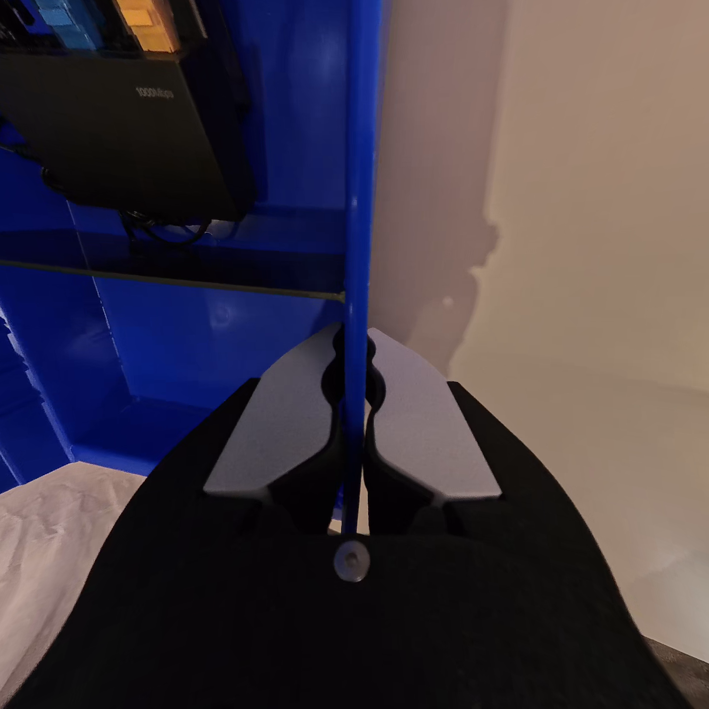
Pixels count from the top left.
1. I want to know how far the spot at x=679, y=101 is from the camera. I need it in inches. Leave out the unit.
5.1
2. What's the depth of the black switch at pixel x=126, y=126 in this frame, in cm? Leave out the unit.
10.4
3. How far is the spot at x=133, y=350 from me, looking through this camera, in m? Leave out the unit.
0.211
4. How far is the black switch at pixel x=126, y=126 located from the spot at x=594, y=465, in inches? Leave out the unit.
13.5
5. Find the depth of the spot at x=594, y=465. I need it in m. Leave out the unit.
0.236
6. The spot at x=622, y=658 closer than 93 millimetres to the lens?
Yes.
